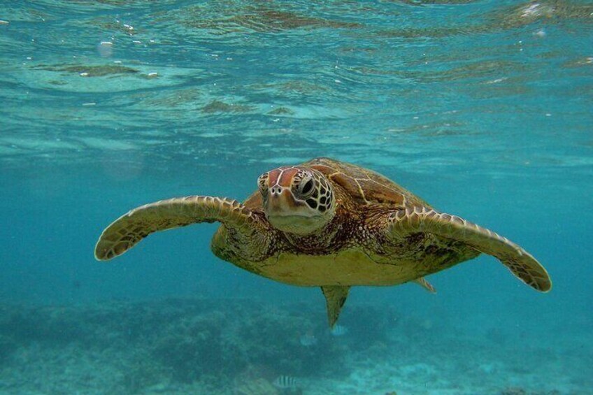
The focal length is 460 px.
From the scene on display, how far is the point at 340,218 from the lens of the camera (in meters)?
4.34

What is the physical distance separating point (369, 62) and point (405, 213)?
9.39m

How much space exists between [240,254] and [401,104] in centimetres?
1265

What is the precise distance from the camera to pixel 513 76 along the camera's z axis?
13398 mm

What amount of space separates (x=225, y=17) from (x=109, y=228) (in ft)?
22.3

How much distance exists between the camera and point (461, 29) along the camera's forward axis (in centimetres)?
1027

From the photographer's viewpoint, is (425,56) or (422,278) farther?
(425,56)

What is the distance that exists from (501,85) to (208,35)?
29.8ft

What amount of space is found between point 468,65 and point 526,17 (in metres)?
2.98

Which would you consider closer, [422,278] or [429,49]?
[422,278]

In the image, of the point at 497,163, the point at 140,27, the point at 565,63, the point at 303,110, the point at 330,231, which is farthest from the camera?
the point at 497,163

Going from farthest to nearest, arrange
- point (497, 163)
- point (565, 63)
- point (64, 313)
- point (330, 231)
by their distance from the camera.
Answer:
point (497, 163), point (64, 313), point (565, 63), point (330, 231)

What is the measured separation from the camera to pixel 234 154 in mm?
26141

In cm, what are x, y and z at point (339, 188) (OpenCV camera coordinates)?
(44, -9, 468)

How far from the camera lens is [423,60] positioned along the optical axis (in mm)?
12344

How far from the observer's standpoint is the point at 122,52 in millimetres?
11797

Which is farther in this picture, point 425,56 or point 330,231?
point 425,56

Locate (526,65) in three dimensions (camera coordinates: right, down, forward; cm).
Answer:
(629, -362, 1252)

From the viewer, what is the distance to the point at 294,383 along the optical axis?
12.5 meters

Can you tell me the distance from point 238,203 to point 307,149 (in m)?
20.4

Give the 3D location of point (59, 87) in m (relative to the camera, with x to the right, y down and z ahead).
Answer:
(-7.65, -3.54, 14.75)

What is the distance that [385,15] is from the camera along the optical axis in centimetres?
970

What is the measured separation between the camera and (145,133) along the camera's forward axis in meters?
21.1
